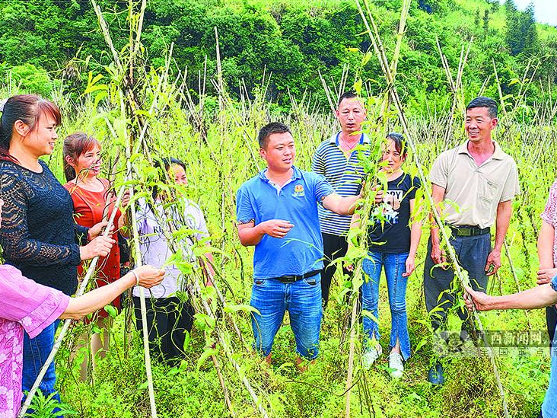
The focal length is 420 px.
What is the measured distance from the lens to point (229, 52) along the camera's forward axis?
26135 mm

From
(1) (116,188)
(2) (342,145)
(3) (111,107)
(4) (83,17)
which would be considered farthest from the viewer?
(4) (83,17)

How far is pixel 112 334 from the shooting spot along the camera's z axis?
2644mm

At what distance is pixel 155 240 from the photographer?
2.45 metres

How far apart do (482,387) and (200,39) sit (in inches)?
1030

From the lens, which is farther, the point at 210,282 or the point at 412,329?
the point at 412,329

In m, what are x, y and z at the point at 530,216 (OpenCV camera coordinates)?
(2.45, 0.07, 4.01)

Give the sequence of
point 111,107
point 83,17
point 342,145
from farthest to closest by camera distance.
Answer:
point 83,17 > point 342,145 > point 111,107

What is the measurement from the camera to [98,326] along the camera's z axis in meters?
2.92

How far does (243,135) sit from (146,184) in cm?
209

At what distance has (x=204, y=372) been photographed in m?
2.90

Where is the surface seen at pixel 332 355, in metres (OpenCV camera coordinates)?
(0.38, 1.02, 2.89)

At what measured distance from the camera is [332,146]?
3306 mm

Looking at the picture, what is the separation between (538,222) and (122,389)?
4.15 m

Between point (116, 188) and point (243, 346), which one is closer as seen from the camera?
point (116, 188)

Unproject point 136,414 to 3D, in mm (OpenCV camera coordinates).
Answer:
(-861, 1249, 2544)

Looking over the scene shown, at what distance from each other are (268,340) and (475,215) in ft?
5.30

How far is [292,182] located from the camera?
2668 mm

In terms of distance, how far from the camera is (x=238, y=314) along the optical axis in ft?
11.6

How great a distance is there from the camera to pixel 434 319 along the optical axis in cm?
300

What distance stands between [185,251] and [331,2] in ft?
137

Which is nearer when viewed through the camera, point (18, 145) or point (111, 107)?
point (18, 145)

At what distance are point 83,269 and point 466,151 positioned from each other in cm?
260
